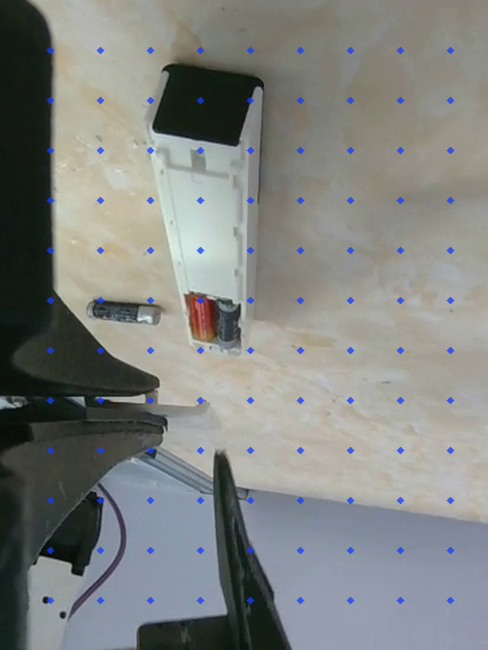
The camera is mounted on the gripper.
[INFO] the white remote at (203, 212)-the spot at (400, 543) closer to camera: The white remote at (203, 212).
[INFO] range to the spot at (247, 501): 32.2 in.
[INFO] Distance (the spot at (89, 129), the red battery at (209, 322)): 3.8 in.
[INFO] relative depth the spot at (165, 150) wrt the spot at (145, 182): -2.1 in.
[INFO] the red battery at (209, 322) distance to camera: 10.5 in.
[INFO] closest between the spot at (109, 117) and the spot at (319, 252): The spot at (109, 117).
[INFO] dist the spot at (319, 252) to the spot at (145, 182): 2.8 in.
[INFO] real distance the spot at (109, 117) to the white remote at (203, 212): 1.8 in.
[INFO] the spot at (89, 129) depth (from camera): 8.1 in.
